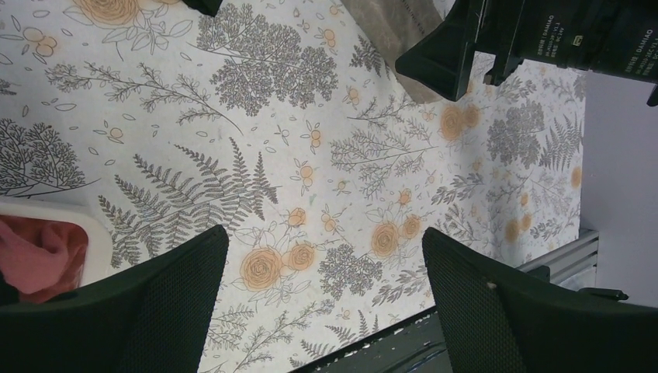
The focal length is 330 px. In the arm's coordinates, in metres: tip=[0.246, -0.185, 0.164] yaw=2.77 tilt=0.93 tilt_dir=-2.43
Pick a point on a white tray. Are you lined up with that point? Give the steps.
White tray: pixel (81, 223)
Where the gripper would land if it went straight down: (228, 197)
Gap right in the image ≈ -0.095 m
Gap up in the image ≈ 0.001 m
Image right, in the arm's axes = (cos(yaw), sin(yaw)) = (cos(2.77), sin(2.77)) = (-0.932, 0.363)
Image up, in the arm's axes = (-sin(yaw), cos(yaw)) = (-0.363, -0.932)
Move = gap right × image right + gap up × image up = -0.095 × (-0.932, 0.363) + 0.001 × (-0.363, -0.932) = (0.088, -0.035) m
Goal = tip + move = (0.246, -0.185) + (0.088, -0.035) = (0.334, -0.220) m
Distance to move = √(0.088² + (-0.035)²) = 0.095 m
Lined up (within 0.02 m)? 0.095 ≥ 0.02, so no
